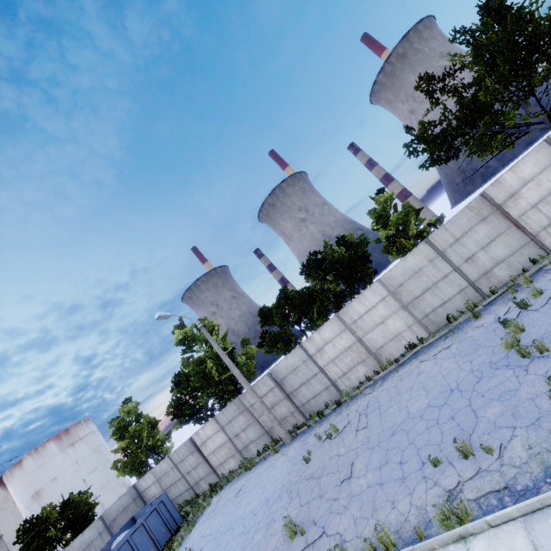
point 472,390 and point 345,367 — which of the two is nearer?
point 472,390

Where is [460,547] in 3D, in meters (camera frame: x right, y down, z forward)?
(3.22, 4.74, 4.80)

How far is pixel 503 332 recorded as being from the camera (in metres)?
9.29

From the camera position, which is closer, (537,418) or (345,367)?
(537,418)

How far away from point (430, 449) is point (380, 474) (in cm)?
169

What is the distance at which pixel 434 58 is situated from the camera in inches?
2933

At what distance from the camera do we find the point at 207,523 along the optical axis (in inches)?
579

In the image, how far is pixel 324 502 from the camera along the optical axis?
8.73 m

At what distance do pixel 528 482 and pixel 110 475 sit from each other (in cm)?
6121

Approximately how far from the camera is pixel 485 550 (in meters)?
4.48

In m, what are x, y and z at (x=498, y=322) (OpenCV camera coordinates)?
(7.68, 1.61, 9.47)

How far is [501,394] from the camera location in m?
7.04

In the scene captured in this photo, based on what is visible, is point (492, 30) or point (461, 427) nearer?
point (461, 427)

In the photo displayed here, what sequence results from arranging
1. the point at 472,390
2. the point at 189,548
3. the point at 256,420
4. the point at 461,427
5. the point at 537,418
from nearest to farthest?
1. the point at 537,418
2. the point at 461,427
3. the point at 472,390
4. the point at 189,548
5. the point at 256,420

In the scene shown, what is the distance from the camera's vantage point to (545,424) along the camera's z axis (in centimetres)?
552

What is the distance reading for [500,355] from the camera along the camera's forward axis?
840 centimetres

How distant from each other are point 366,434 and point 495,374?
4.91 m

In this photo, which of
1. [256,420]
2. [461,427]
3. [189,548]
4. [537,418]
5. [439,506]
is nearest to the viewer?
[439,506]

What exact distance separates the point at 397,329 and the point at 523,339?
6.18 meters

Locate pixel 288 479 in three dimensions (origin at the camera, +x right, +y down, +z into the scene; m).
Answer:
(0.58, 8.83, 11.90)

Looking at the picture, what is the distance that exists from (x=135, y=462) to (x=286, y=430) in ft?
58.0

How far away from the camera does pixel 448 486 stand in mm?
5840

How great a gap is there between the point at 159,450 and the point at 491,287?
2830 centimetres
